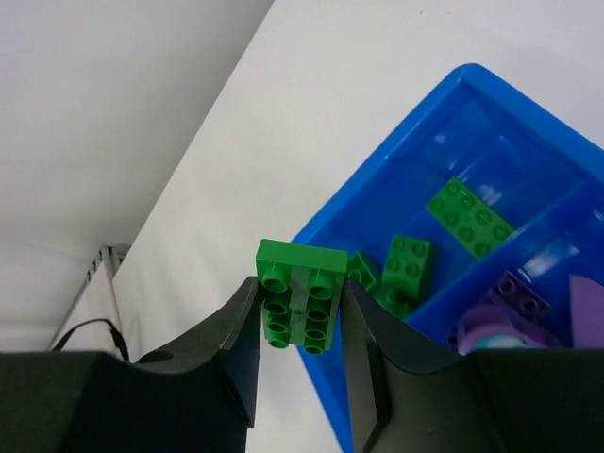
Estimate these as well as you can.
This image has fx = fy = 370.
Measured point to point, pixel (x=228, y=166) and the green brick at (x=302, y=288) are 399 millimetres apart.
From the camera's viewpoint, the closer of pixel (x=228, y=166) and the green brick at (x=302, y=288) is the green brick at (x=302, y=288).
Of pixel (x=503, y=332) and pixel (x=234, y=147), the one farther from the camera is pixel (x=234, y=147).
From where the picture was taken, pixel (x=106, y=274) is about 707 millimetres away.
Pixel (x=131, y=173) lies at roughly 684 millimetres from the camera.
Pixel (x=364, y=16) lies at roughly 395 millimetres from the camera.
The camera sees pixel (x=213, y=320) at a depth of 97 millimetres.
